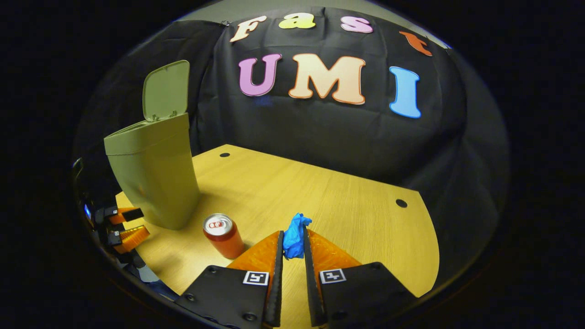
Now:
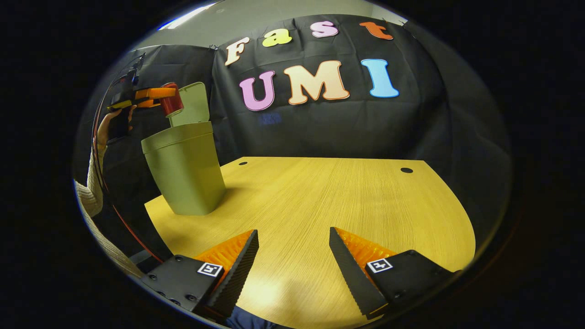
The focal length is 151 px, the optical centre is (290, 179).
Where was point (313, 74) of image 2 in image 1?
[328, 67]
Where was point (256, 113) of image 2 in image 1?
[250, 99]
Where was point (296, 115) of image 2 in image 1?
[295, 111]
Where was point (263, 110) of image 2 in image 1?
[258, 97]
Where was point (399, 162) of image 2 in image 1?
[394, 188]
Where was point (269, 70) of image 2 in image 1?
[277, 53]
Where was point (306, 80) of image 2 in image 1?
[317, 72]
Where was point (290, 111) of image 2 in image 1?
[289, 104]
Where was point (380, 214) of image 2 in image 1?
hidden
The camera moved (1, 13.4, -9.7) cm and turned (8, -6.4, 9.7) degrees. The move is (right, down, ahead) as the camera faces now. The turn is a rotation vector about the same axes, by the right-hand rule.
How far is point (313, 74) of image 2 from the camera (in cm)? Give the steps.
Same point in image 1: (328, 67)
Lens distortion: too large to triangulate
Depth by eye ~ 64.1 cm
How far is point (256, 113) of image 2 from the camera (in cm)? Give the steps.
Same point in image 1: (250, 99)
Lens distortion: too large to triangulate
Depth by eye ~ 89.0 cm
